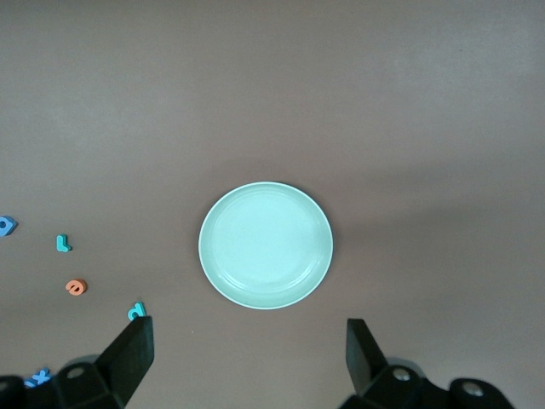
1. Depth to the point at (149,289), please.
0.525 m
2. What's the distance to the point at (511,17) from the camera position?
0.451 m
3. How far away from the viewer does the point at (533,256) sit?
0.526 m
4. how about the point at (103,118), is it farther than 0.7 m from the camera
no
5. How far does the camera sit from the point at (376,295)?
0.534 m
6. From the camera's point of view, is the point at (77,205) more than 0.63 m away?
no
